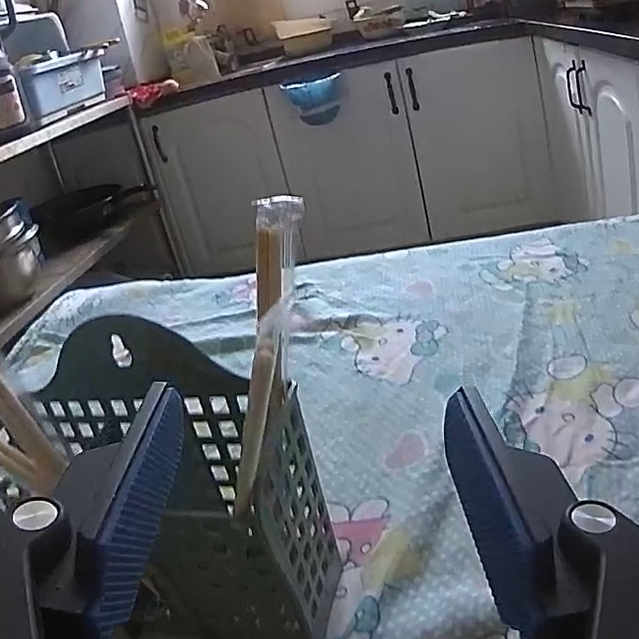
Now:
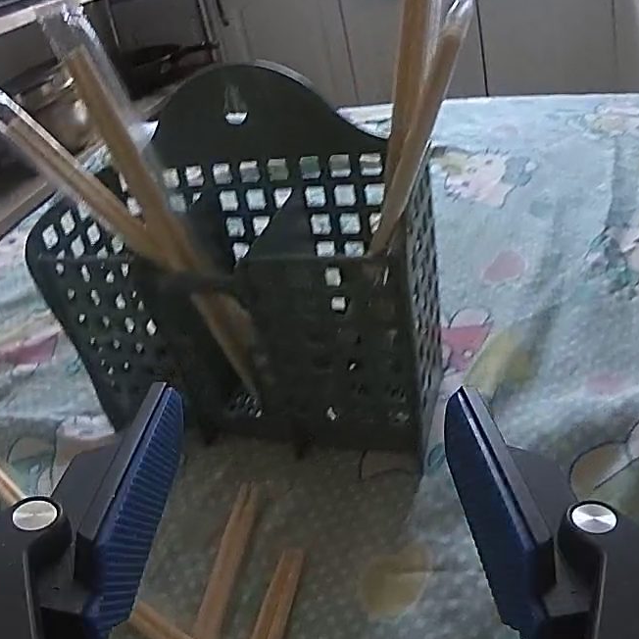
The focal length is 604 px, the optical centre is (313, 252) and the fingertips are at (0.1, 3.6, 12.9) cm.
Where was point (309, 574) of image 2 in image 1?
out of view
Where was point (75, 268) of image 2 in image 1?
out of view
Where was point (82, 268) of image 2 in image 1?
out of view
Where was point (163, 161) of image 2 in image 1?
[66, 395]
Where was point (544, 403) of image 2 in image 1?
[432, 597]
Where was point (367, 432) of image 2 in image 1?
[266, 635]
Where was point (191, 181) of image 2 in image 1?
[94, 413]
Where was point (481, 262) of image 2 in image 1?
[385, 448]
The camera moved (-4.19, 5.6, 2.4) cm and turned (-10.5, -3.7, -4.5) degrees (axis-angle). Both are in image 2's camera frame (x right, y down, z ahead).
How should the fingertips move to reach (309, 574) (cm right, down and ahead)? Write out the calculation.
Match in image 1: out of view, so can't triangulate
Estimated depth ≈ 21.1 cm
Right of the camera ≈ -0.1 cm
Down from the camera ≈ 12.6 cm
Offset = (right, down, depth) − fingertips = (-0.1, 12.6, 21.1) − (0.1, 3.6, 12.9) = (-0.2, 9.0, 8.2) cm
Would closing now pinch that exact spot? no
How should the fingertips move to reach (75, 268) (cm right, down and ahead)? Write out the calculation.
Match in image 1: out of view, so can't triangulate
Estimated depth ≈ 25.3 cm
Right of the camera ≈ -10.5 cm
Down from the camera ≈ 0.7 cm
Offset = (right, down, depth) − fingertips = (-10.5, 0.7, 25.3) − (0.1, 3.6, 12.9) = (-10.6, -2.9, 12.4) cm
Would closing now pinch that exact spot? no
